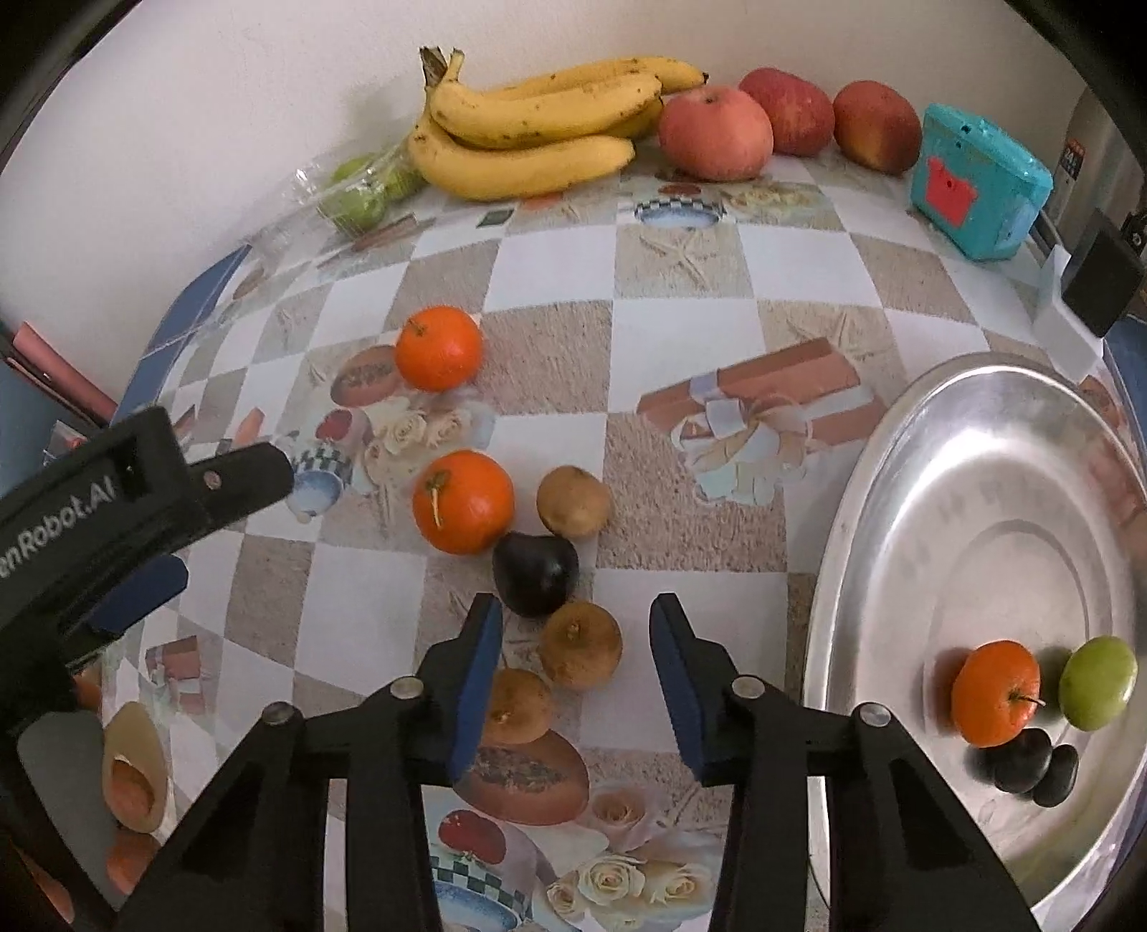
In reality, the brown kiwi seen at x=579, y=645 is 2.4 centimetres wide.
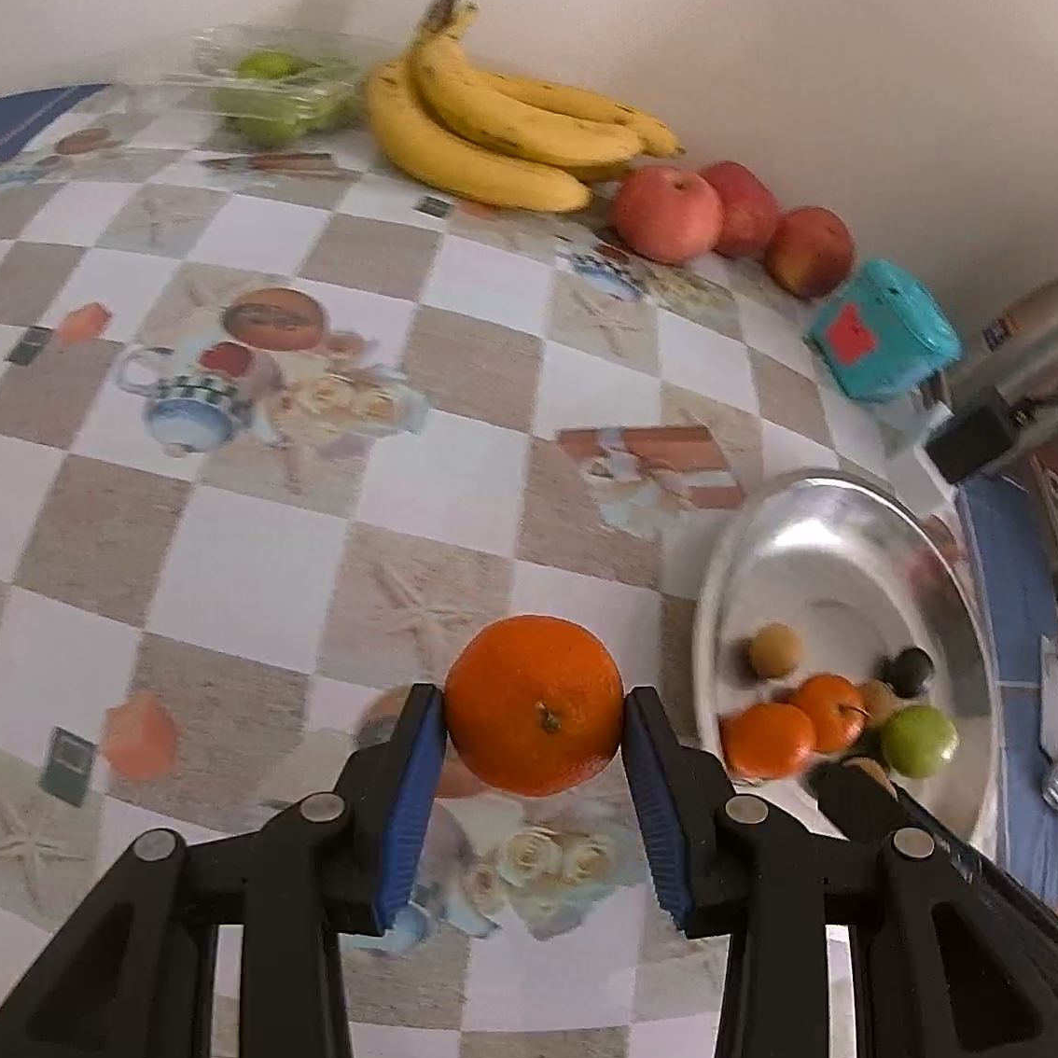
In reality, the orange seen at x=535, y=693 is 3.7 centimetres wide.
